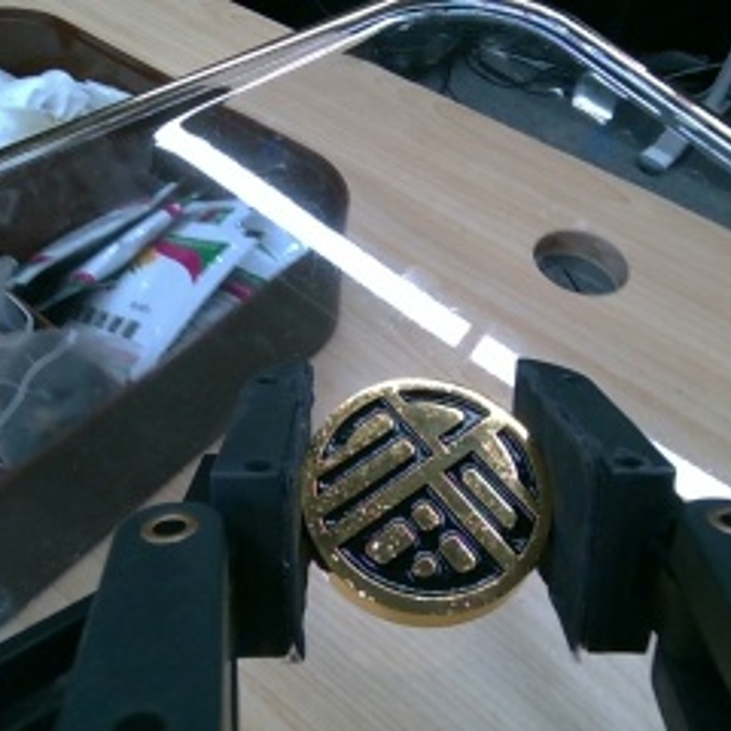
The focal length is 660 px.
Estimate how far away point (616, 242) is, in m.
0.358
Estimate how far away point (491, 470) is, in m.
0.088
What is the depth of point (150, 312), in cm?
24.1
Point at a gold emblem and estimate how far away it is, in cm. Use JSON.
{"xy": [424, 494], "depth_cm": 8.6}
